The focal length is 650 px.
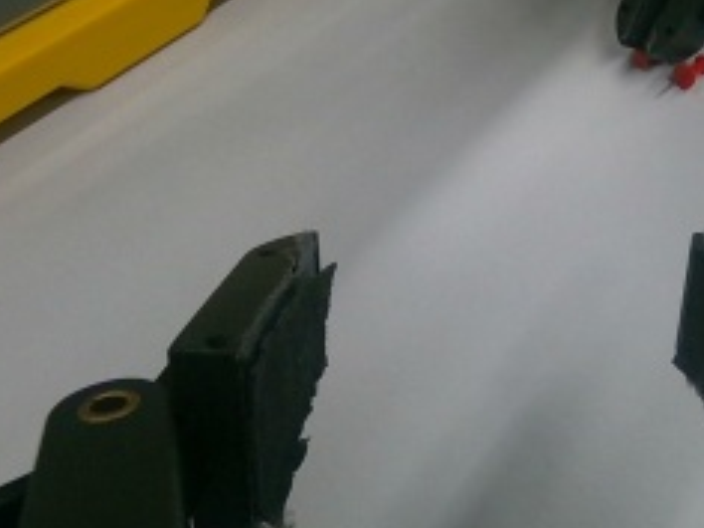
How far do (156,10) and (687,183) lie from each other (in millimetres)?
195

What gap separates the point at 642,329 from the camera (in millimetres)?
168

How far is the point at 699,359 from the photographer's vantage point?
0.091 meters

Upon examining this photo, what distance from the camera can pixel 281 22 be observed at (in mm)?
254

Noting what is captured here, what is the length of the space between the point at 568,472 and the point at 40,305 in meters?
0.151

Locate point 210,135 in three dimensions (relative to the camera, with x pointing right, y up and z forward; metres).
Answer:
(-0.047, 0.043, 0.226)

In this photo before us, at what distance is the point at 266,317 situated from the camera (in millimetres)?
78

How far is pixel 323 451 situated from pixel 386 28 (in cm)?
16.2

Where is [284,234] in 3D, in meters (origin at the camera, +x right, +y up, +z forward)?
(-0.019, 0.009, 0.200)

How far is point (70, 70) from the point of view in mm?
232

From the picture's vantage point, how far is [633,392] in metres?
0.160

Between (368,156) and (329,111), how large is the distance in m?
0.025

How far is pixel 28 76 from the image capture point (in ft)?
0.734

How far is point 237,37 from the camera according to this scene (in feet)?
0.829

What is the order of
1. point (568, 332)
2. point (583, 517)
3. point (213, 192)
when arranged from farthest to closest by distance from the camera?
point (213, 192) > point (568, 332) > point (583, 517)

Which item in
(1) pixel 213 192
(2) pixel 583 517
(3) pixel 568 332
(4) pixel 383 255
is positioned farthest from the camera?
(1) pixel 213 192

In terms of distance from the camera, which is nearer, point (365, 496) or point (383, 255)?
point (365, 496)

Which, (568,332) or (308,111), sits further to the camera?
(308,111)

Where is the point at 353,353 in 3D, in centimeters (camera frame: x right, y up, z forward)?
(0.1, -2.4, 17.6)

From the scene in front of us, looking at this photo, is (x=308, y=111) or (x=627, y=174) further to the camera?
(x=308, y=111)

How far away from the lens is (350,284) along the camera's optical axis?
0.615 ft

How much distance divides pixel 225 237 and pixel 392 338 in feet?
0.201
